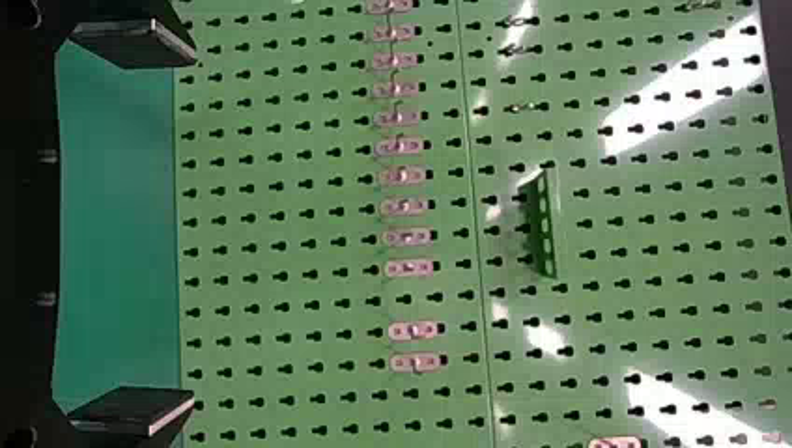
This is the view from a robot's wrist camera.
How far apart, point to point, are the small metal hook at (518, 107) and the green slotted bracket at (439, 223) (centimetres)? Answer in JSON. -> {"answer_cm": 23.6}
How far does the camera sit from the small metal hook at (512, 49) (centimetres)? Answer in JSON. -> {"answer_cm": 67.5}
